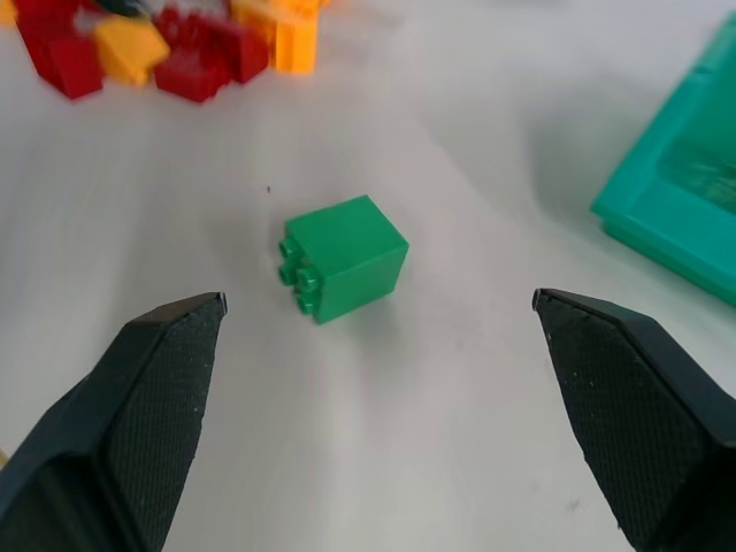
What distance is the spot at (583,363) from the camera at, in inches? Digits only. 3.3
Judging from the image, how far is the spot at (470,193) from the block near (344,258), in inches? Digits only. 4.4
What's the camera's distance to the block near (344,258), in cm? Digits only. 17.2
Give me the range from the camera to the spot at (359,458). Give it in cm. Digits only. 15.9
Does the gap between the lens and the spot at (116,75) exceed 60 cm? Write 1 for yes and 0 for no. 0
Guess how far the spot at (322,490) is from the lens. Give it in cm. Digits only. 15.0
